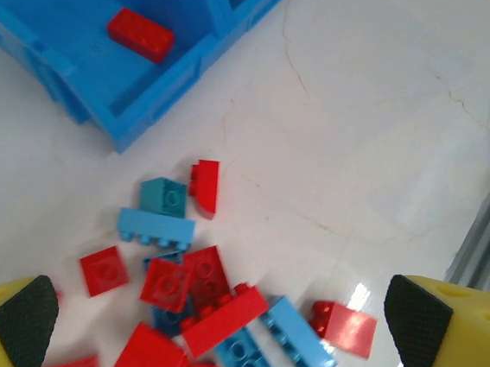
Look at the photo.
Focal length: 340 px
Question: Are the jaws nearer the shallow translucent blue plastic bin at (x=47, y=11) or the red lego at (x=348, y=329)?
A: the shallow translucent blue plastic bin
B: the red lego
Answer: B: the red lego

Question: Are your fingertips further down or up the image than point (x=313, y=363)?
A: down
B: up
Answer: B: up

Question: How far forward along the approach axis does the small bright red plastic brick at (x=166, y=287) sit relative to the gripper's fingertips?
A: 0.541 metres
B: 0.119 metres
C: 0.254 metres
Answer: B: 0.119 metres

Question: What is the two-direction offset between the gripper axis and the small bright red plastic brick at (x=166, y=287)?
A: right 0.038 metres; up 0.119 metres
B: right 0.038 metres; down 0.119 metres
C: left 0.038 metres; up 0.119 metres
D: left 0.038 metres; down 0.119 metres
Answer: D: left 0.038 metres; down 0.119 metres

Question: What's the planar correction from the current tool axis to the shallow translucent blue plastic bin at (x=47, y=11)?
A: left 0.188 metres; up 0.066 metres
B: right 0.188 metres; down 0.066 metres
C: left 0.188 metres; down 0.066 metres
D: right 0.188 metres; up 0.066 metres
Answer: A: left 0.188 metres; up 0.066 metres

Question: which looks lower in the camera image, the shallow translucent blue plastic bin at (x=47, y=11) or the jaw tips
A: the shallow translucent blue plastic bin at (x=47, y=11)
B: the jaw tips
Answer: B: the jaw tips

